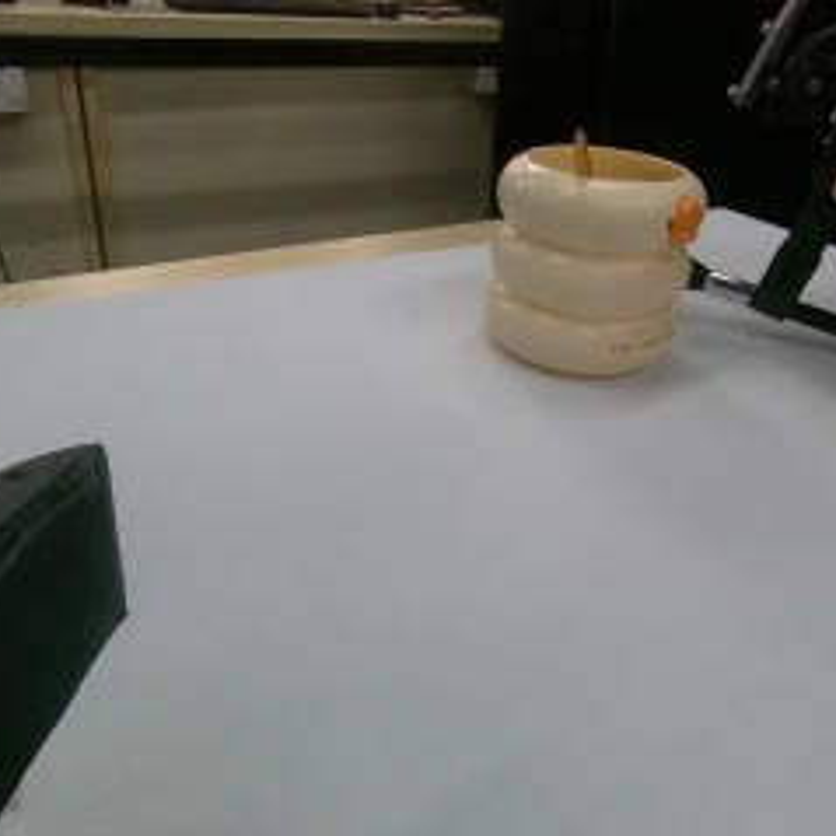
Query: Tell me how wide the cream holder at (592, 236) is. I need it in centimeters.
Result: It's about 9.6 cm across.
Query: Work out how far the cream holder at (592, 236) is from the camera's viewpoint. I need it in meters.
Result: Close to 0.349 m.
